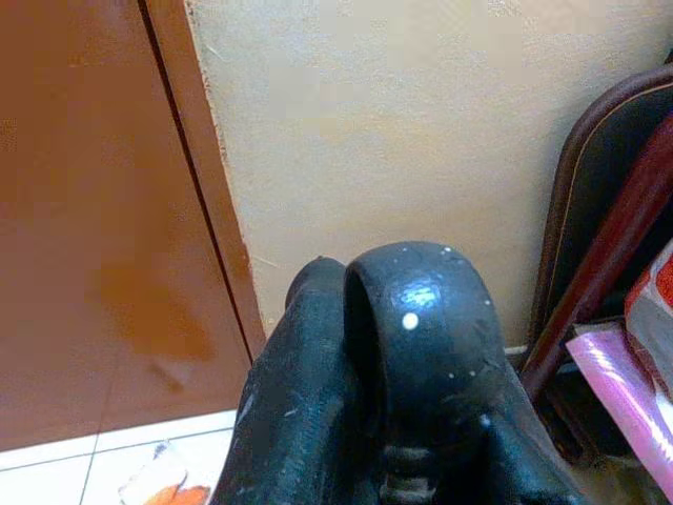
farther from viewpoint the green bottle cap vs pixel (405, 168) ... Not in view
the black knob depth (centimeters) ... 5.7
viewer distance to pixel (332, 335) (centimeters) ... 6.5
